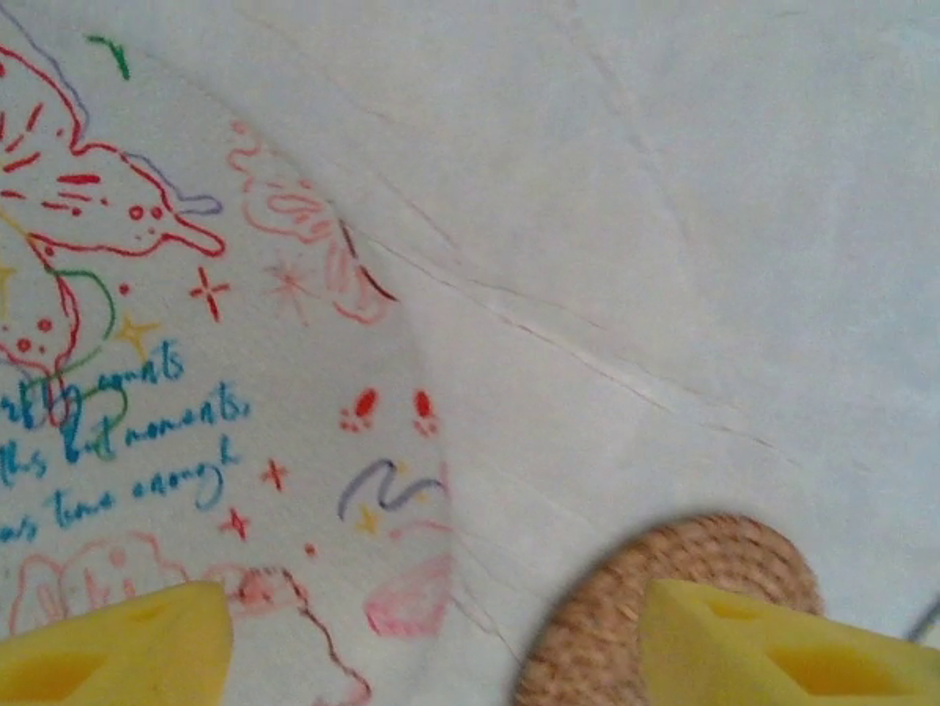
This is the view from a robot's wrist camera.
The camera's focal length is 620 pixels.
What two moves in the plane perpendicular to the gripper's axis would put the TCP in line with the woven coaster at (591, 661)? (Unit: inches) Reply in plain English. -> To center the woven coaster at (591, 661) on the tool axis, the gripper moves 1.6 in right and 2.5 in down.
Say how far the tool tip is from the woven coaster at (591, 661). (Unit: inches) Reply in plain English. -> The distance separating the woven coaster at (591, 661) from the fingertips is 3.4 in.
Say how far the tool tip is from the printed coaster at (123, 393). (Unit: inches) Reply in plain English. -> The distance separating the printed coaster at (123, 393) from the fingertips is 2.7 in.
